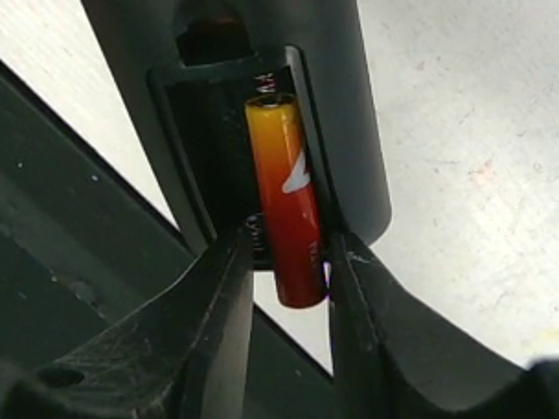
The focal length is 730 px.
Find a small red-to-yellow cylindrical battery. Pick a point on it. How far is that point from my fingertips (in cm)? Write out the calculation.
Where the fingertips would meet: pixel (287, 241), depth ≈ 14.9 cm
Small red-to-yellow cylindrical battery: pixel (274, 116), depth ≈ 12.6 cm
Ahead = object depth - fingertip depth = 12.6 - 14.9 = -2.3 cm
Right of the fingertips ≈ -0.2 cm
Down from the fingertips ≈ -2.5 cm
Straight-line distance = sqrt(ahead^2 + right^2 + down^2) = sqrt((-2.3)^2 + (-0.2)^2 + (-2.5)^2) = 3.4 cm
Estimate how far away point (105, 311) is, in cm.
35.8
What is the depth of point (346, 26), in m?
0.125
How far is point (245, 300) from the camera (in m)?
0.128
